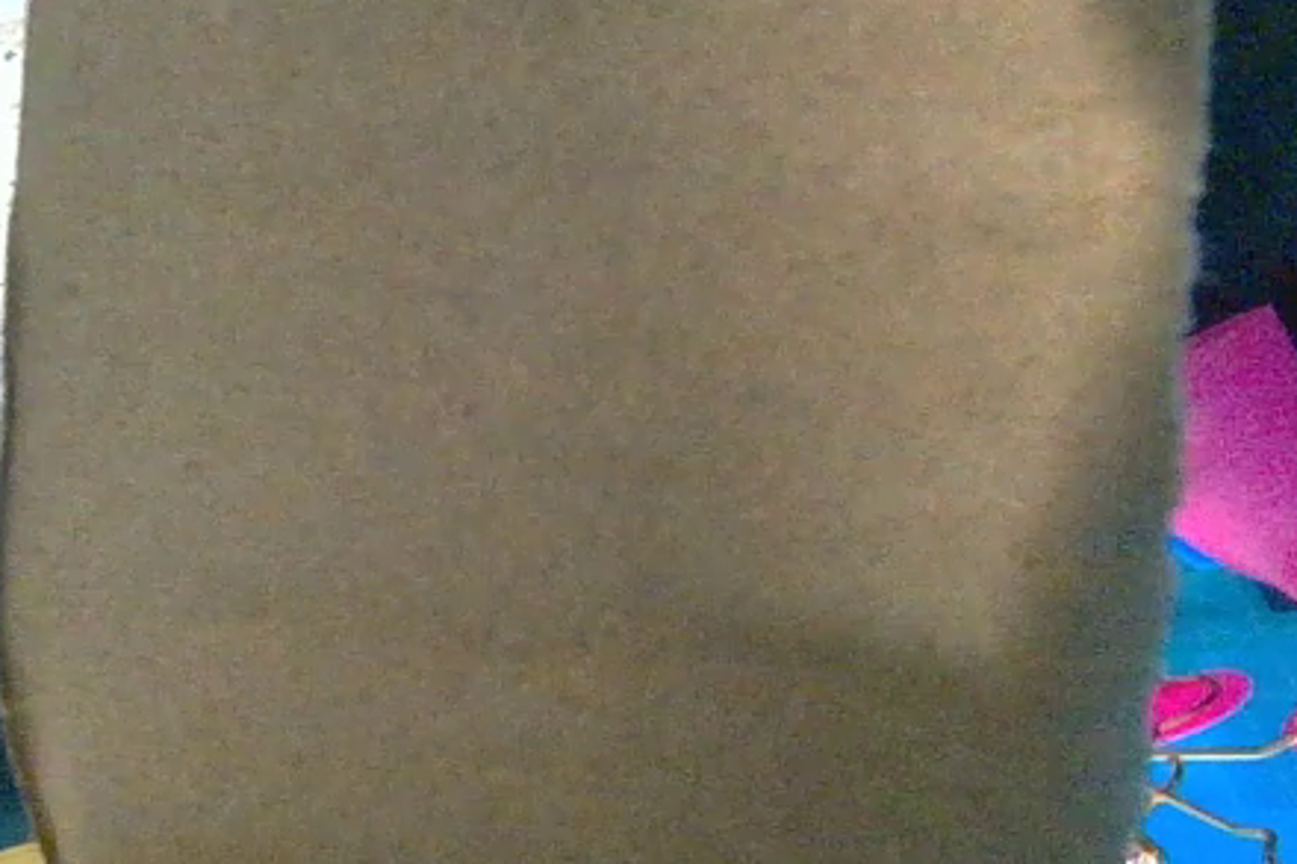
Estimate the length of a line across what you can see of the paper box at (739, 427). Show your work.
Physical span ≈ 5.6 cm
Edges: (4, 427), (1174, 427)
Span in the image = 1174 − 4 = 1170 px
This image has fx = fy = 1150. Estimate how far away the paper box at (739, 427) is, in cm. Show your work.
Depth = focal length × physical span / span in the image = 1150 × 5.6 / 1170 = 5.5 cm
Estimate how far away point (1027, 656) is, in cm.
5.0
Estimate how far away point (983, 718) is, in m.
0.051
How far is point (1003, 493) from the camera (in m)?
0.050
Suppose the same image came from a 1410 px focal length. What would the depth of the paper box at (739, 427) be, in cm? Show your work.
Depth = focal length × physical span / span in the image = 1410 × 5.6 / 1170 = 6.7 cm
